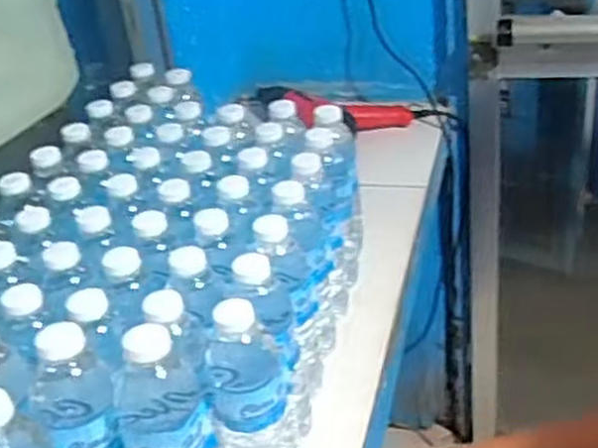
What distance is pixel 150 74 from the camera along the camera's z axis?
1089 millimetres

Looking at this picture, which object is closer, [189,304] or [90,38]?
[189,304]

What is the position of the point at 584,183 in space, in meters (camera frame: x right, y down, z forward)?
(0.844, -0.119, 2.215)

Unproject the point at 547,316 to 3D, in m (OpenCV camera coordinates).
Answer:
(0.718, 0.267, 2.174)

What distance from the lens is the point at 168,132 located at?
908 millimetres

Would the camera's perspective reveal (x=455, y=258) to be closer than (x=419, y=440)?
Yes

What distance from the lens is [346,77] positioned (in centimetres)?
137.1

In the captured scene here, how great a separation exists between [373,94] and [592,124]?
107.2 cm

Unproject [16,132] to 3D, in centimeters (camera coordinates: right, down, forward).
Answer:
(-32.0, -10.5, 88.4)

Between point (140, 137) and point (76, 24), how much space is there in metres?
0.301

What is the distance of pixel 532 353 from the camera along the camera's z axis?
214.2cm

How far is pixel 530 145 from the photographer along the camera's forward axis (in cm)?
214.6

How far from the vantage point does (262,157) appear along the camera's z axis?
0.828 meters

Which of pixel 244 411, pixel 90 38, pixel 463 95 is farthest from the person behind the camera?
pixel 463 95

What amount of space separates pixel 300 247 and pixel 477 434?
3.611 feet

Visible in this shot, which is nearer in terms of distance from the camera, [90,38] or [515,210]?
[90,38]

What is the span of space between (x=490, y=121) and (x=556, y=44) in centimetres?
93.8

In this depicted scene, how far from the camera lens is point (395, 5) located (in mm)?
1270

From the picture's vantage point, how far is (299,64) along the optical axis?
1351 millimetres

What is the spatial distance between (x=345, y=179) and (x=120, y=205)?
9.95 inches

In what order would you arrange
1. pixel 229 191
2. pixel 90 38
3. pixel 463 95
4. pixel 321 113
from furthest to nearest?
pixel 463 95
pixel 90 38
pixel 321 113
pixel 229 191

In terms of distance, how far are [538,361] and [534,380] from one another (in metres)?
0.056

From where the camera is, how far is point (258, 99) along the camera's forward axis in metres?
1.408
